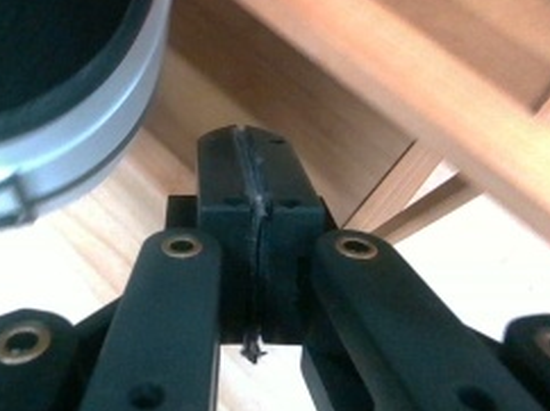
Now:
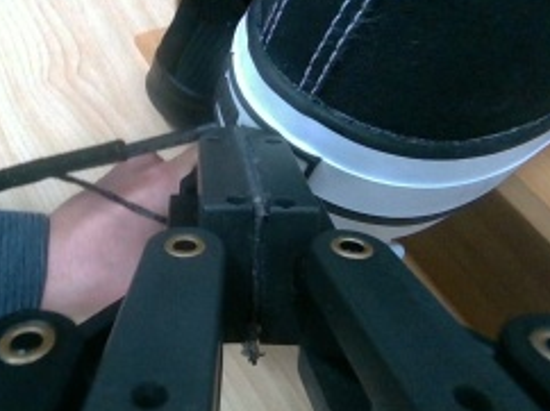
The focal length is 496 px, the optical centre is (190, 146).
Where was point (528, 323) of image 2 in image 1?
on the gripper
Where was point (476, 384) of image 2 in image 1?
on the gripper
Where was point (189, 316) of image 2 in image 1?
on the gripper
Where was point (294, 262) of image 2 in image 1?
on the gripper
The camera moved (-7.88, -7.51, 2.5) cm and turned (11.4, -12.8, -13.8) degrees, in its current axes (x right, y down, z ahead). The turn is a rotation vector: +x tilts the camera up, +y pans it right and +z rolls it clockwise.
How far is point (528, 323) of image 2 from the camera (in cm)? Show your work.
In image 1: it moves with the camera, so can't triangulate
Depth ~ 5.8 cm
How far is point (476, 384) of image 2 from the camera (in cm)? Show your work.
In image 1: it moves with the camera, so can't triangulate
Depth ~ 4.9 cm
